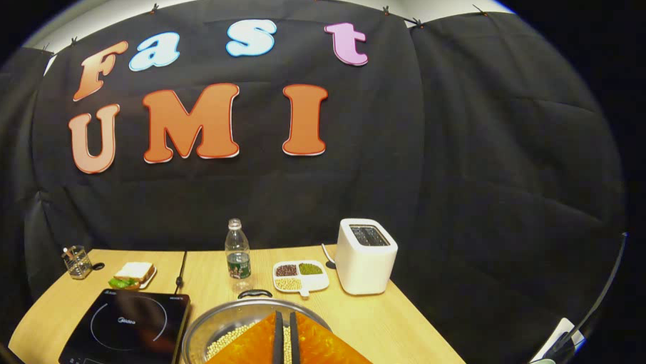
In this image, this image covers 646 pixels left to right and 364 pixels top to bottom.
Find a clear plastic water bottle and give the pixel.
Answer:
[237, 253]

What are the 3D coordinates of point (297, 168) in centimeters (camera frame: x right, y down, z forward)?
(-8.8, -5.7, 80.7)

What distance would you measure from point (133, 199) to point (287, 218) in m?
0.579

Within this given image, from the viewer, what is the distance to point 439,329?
0.675 meters

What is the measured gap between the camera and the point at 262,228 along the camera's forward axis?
31.26 inches

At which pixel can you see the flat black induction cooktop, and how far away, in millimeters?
(127,339), 189 millimeters

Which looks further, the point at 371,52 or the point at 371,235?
the point at 371,52

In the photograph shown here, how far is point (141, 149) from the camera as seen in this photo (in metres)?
0.576

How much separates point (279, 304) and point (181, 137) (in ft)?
2.056

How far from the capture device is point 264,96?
2.332 ft

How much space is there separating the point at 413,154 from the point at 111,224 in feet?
4.115

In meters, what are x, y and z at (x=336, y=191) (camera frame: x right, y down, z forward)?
(0.053, 0.040, 0.864)

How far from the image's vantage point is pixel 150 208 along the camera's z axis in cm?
62.4

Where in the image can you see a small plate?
[147,282]

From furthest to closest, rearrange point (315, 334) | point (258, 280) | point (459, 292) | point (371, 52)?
point (371, 52), point (459, 292), point (258, 280), point (315, 334)

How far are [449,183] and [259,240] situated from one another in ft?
2.546

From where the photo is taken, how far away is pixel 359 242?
1.672ft

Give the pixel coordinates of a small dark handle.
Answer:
(254, 293)

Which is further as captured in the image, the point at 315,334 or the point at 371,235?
the point at 371,235

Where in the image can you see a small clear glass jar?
[77, 263]

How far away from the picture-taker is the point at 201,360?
0.216 metres

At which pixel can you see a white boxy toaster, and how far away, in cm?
[366,256], 48.0 cm

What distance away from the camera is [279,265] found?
0.617 m
